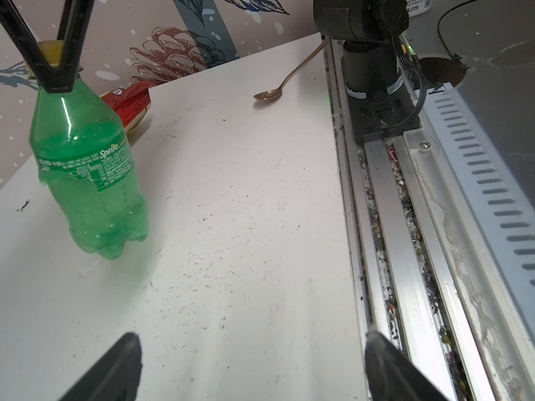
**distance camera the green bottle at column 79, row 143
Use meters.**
0.197 meters.

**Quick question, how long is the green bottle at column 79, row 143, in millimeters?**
130 millimeters.

